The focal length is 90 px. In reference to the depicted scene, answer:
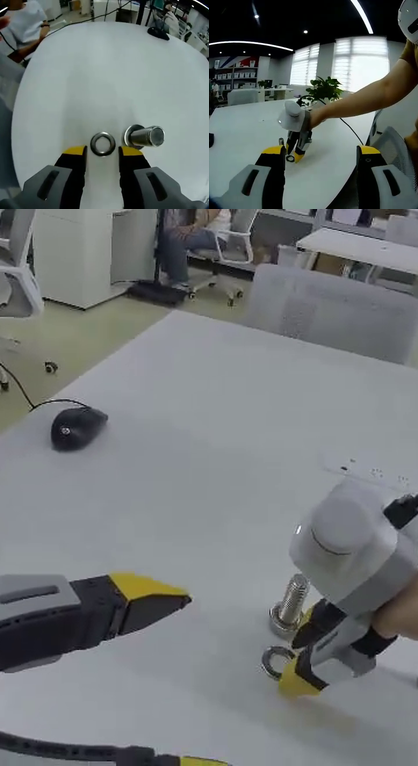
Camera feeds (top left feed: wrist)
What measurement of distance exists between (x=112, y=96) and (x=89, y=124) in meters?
0.057

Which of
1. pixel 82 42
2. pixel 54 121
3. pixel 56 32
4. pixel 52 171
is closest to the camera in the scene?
pixel 52 171

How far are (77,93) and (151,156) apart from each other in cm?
16.0

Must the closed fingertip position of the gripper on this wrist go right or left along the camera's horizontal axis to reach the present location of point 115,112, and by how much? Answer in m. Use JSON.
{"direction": "right", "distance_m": 0.019}

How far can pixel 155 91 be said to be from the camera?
156 millimetres

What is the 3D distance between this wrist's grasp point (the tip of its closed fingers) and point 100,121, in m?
0.040

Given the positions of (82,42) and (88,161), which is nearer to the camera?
(88,161)

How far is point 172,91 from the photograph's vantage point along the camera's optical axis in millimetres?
158

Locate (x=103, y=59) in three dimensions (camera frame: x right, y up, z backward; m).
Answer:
(0.000, 0.095, -0.179)

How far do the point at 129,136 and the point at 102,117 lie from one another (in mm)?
48

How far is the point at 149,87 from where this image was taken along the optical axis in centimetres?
15.8

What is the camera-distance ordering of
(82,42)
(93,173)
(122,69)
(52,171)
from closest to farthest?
(52,171)
(93,173)
(122,69)
(82,42)

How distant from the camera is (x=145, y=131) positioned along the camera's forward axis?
76mm

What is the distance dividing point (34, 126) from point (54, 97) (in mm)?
65

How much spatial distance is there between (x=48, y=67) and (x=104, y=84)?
139 mm

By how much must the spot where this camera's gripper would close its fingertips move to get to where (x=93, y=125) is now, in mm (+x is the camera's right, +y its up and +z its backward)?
(-13, 34, -8)

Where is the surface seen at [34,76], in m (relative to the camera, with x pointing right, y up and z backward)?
(-0.166, 0.070, -0.165)

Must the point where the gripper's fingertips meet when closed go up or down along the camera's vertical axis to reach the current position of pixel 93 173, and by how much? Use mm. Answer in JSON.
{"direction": "down", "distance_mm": 35}

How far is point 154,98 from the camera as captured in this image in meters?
0.150

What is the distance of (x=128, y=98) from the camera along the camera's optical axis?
148 mm

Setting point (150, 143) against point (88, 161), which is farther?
point (88, 161)

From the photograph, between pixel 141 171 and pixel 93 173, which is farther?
pixel 93 173

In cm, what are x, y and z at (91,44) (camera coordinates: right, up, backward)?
(-3.1, 15.4, -20.0)

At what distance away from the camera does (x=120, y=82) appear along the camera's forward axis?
15.9 cm

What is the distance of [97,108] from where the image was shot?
14.1 cm

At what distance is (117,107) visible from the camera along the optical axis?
0.467 feet

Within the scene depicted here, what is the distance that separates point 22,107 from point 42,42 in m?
0.253
